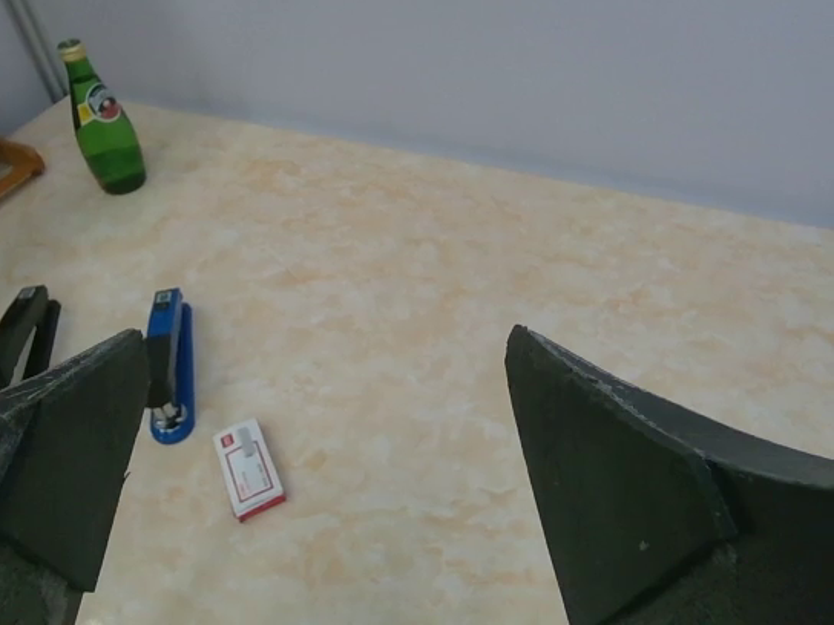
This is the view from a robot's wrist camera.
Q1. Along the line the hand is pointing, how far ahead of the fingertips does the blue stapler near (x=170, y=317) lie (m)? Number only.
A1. 0.225

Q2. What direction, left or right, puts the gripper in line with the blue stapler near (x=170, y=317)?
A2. left

